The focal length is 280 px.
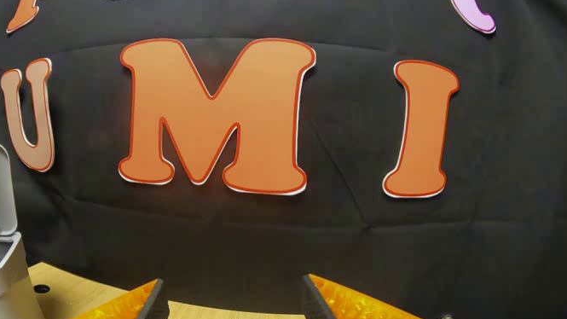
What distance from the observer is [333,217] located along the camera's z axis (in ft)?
1.636

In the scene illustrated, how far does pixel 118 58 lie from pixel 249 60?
0.267m

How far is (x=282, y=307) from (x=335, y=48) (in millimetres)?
638

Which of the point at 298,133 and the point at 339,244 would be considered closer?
the point at 298,133

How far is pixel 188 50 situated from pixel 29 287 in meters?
0.587

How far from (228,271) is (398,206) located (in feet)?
1.243

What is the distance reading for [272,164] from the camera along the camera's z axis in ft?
1.543

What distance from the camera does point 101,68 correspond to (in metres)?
0.431

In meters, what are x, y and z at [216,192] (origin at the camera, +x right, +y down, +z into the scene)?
(-0.119, 0.068, 0.476)

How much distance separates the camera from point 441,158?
48.0 cm

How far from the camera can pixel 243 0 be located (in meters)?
0.435

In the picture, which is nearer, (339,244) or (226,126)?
(226,126)

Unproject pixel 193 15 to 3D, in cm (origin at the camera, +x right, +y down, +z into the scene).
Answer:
(-15.5, -31.6, 43.2)

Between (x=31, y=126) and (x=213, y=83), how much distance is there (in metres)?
0.477

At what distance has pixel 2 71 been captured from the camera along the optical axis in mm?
409

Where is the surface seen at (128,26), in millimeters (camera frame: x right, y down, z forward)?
(-300, -319, 426)

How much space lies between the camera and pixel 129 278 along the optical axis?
534 millimetres

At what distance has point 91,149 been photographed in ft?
1.487

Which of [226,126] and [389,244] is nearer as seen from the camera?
[226,126]

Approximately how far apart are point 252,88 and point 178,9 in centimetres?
24.4

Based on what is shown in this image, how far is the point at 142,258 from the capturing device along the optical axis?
0.512m
